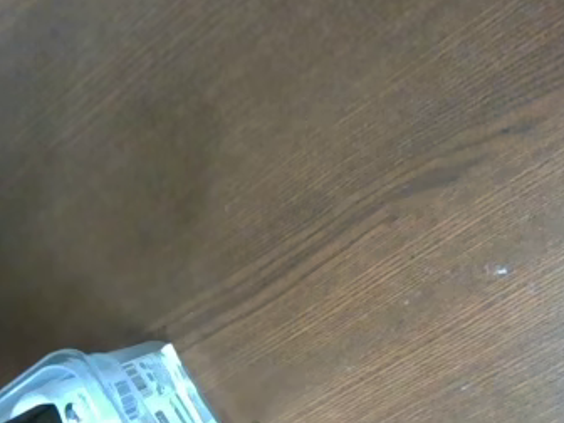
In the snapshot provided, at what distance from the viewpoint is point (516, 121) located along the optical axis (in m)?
0.307

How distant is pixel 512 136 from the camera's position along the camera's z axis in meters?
0.307

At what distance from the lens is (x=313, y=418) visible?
1.116 ft

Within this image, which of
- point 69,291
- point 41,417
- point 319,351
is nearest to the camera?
point 41,417

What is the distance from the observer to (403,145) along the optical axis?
1.072ft

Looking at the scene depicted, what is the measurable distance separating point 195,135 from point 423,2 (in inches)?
6.56

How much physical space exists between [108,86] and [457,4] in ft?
0.781

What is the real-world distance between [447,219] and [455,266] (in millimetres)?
28

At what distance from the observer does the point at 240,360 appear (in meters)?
0.356

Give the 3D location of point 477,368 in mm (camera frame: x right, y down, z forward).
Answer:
(116, 93, 309)

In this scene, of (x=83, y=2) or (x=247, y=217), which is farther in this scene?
(x=83, y=2)

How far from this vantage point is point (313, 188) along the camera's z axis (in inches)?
13.55

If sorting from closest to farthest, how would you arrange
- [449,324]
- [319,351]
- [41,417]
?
[41,417], [449,324], [319,351]

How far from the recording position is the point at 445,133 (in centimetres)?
31.9

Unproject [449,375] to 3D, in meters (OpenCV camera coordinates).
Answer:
(0.100, 0.098, 0.314)

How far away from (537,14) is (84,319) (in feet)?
1.164

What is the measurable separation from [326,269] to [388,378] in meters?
0.077

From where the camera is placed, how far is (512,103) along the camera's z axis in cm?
30.8

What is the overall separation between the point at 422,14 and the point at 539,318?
0.192 meters

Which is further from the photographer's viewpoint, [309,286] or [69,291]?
[69,291]

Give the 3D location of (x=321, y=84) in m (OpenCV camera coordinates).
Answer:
(0.025, -0.079, 0.344)

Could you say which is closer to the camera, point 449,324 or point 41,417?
point 41,417

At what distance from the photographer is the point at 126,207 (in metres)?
0.386
